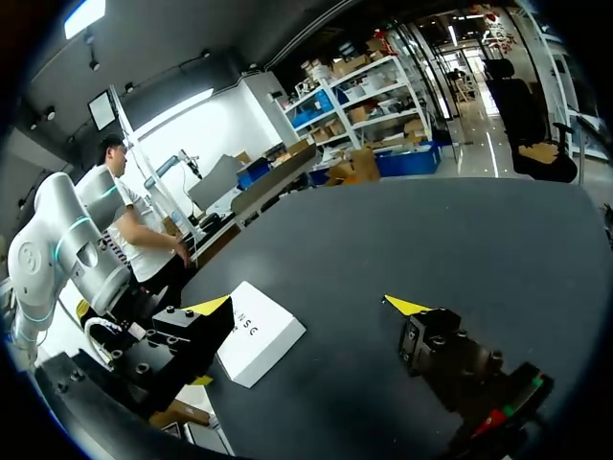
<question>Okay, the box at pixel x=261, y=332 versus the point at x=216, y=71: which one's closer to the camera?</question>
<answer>box at pixel x=261, y=332</answer>
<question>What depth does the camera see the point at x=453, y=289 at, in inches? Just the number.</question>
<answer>8.2</answer>
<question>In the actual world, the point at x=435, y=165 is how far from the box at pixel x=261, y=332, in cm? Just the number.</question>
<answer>231.8</answer>
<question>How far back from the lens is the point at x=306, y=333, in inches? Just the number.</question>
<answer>11.0</answer>
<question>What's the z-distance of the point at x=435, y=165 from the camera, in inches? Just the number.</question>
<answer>72.2</answer>
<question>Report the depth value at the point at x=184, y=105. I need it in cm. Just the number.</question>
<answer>245.8</answer>
